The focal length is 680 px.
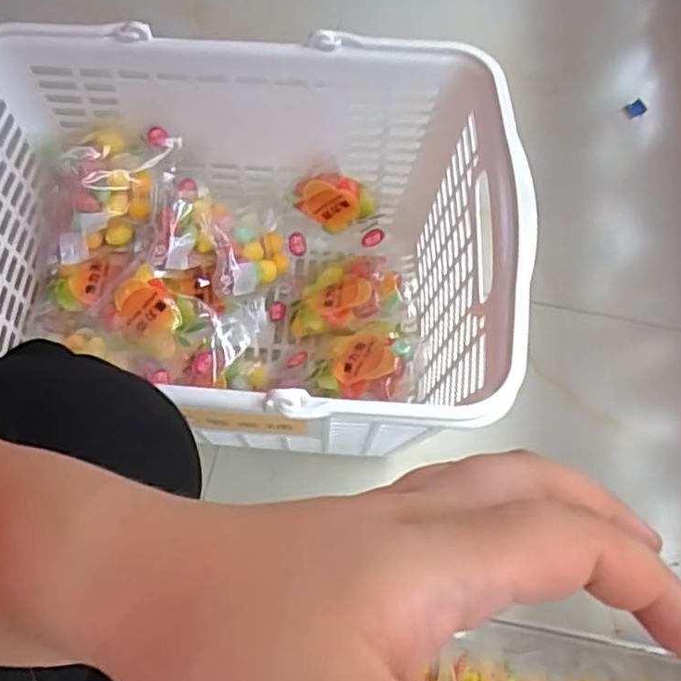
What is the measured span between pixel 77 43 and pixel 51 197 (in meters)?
0.180

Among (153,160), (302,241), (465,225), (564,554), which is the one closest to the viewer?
(564,554)

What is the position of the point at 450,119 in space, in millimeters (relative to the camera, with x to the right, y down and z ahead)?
(91, -186, 560)

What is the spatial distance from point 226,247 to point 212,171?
91 mm

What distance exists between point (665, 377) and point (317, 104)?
420 mm

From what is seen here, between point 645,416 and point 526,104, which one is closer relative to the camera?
point 645,416

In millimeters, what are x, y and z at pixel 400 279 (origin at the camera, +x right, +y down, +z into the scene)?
(56, -61, 655)

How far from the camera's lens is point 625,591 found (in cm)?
16.1

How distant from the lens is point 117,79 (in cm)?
54.7

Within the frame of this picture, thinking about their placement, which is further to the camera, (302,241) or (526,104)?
(526,104)

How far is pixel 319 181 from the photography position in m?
0.619

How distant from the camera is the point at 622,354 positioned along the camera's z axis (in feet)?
2.241

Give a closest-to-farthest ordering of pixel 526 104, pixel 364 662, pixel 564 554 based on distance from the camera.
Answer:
1. pixel 364 662
2. pixel 564 554
3. pixel 526 104

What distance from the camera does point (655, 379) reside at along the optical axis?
2.219 feet

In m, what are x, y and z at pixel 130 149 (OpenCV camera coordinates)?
(-0.190, -0.174, 0.589)

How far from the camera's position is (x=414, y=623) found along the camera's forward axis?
5.55 inches

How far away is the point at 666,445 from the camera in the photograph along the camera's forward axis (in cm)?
65.4

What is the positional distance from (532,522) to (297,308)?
494 mm

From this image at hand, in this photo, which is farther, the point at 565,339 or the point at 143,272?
the point at 565,339

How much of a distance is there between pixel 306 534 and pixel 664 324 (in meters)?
0.632

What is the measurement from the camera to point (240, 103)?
565 mm

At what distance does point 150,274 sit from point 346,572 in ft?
1.582

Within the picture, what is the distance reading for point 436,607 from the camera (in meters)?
0.143
